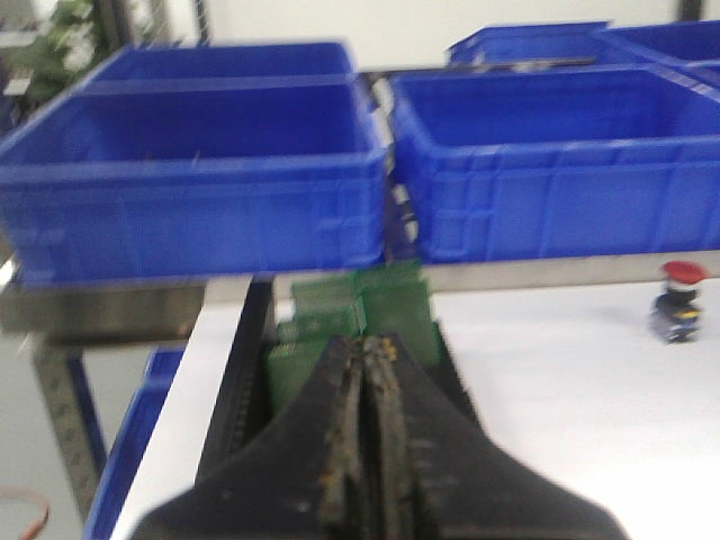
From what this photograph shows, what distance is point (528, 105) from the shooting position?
2.880ft

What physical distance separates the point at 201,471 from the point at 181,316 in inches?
15.16

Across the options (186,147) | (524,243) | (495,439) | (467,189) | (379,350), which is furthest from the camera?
(186,147)

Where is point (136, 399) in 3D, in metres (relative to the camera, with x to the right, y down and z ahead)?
(-0.397, 0.274, 0.983)

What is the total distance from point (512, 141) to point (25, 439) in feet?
4.97

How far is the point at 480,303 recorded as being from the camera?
63.8 centimetres

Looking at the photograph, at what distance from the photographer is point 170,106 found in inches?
32.48

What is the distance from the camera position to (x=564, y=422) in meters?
0.45

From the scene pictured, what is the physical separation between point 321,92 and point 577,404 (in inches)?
22.33

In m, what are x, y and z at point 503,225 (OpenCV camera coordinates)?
(0.164, -0.023, 0.637)

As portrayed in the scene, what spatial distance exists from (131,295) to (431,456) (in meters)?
0.62

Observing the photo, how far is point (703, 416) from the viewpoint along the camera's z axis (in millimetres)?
452

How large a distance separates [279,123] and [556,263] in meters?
0.46

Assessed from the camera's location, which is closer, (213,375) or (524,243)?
(213,375)

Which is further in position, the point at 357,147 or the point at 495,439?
the point at 357,147

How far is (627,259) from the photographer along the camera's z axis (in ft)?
2.18

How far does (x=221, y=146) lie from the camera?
866mm

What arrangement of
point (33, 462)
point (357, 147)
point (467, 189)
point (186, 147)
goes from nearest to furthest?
point (467, 189) < point (357, 147) < point (186, 147) < point (33, 462)

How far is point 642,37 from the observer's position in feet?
3.83

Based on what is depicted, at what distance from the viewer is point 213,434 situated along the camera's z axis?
1.029 ft

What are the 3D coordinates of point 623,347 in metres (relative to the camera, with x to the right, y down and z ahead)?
(0.259, 0.100, 0.547)

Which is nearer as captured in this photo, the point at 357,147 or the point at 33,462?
the point at 357,147

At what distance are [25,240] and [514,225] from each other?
53.6cm
